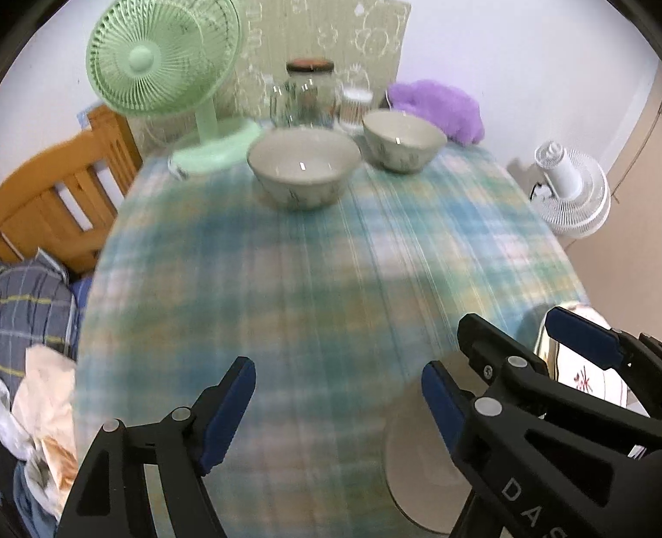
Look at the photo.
Tell me whether the spot at pixel <559, 257> is closer to the camera than the plaid tablecloth located at <316, 265>. Yes or no?
no
So which is further, the spot at pixel <525, 248> or the spot at pixel <194, 276>?
the spot at pixel <525, 248>
the spot at pixel <496, 266> vs the spot at pixel <491, 152>, which is further away
the spot at pixel <491, 152>
